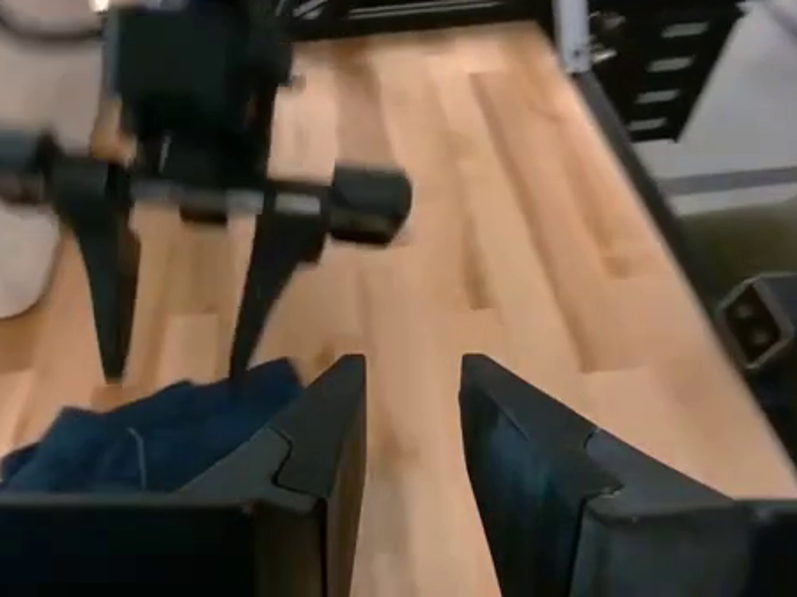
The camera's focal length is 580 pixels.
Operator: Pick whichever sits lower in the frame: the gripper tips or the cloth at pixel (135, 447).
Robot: the cloth at pixel (135, 447)
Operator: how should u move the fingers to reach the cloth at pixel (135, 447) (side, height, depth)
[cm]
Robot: 12.9 centimetres left / 12.3 centimetres down / 14.8 centimetres forward
